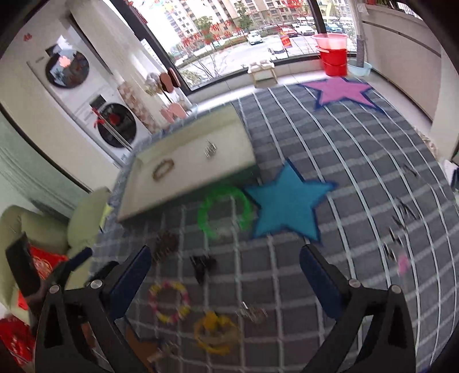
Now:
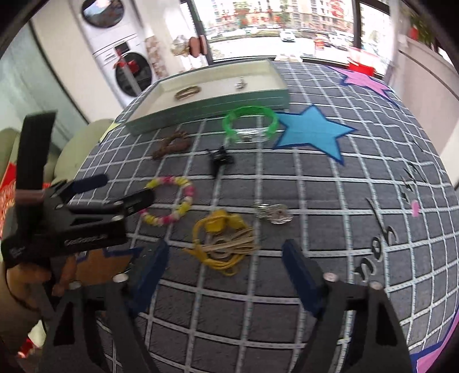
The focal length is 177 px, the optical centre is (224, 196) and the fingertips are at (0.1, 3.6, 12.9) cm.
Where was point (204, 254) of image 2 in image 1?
[207, 344]
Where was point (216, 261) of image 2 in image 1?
[216, 348]
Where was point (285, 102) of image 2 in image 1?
[256, 173]
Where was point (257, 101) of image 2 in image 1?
[227, 179]
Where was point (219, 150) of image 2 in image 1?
[200, 260]
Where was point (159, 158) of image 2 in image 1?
[155, 262]
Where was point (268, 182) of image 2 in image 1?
[246, 284]
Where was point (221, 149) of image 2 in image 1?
[200, 258]
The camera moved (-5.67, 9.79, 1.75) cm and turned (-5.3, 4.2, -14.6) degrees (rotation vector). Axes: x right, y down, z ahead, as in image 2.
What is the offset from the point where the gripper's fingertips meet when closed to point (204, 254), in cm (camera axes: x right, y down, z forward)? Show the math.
In image 1: (207, 344)
Lens distortion: too large to triangulate
Depth: about 14.2 cm
Right of the camera: about -1.7 cm
Down from the camera: about 4.9 cm
Offset = (right, down, depth) - fingertips = (-1.7, 4.9, 14.2) - (0.1, 3.6, 12.9) = (-1.8, 1.3, 1.3) cm
Would the fingertips close on that exact spot? maybe
